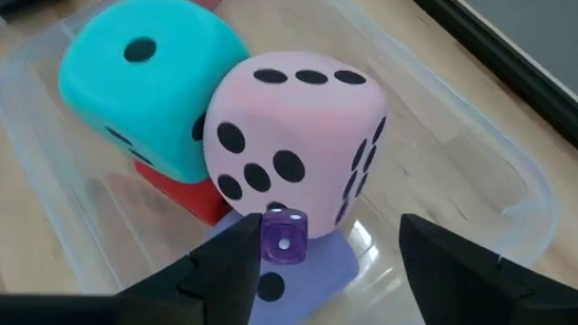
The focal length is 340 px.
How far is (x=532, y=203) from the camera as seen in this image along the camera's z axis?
0.289 metres

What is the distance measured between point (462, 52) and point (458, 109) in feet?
0.234

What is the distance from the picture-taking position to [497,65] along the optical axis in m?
0.338

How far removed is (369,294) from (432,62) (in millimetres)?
242

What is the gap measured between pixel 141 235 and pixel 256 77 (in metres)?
0.211

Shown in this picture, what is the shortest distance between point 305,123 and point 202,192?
10.9 centimetres

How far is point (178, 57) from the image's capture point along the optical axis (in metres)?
0.170

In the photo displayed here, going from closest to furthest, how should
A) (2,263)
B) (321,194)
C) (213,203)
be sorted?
1. (321,194)
2. (213,203)
3. (2,263)

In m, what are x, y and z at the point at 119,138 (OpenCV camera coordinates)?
(-0.091, -0.013, 0.189)

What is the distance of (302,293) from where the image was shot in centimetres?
19.8

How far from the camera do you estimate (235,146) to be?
0.550 feet

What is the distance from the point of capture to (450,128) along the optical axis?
324mm

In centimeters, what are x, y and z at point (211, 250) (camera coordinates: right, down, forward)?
(-1.7, 2.0, 7.7)

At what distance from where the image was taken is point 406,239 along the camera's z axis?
0.099m

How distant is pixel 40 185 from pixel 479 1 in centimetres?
49.9

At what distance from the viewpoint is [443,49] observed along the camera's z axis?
1.182ft

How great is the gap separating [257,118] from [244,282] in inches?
3.39

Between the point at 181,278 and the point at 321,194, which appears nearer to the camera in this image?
the point at 181,278

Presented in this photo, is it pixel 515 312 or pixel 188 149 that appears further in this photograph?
pixel 188 149

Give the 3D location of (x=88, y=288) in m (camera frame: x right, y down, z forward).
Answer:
(-0.170, 0.107, 0.292)

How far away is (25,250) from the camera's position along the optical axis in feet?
1.017

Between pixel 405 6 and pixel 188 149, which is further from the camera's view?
pixel 405 6

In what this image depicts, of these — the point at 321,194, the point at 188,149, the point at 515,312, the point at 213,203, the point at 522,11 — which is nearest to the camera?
the point at 515,312
